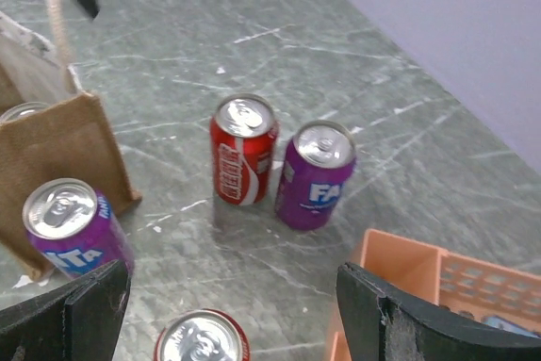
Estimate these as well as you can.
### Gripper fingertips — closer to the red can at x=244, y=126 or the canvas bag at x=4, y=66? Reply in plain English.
Looks like the red can.

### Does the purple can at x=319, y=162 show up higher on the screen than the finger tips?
Yes.

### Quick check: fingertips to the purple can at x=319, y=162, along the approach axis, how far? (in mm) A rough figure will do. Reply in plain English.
Roughly 158 millimetres ahead of the tips.

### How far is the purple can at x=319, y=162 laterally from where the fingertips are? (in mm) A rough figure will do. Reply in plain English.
Roughly 65 millimetres to the right for the purple can at x=319, y=162.

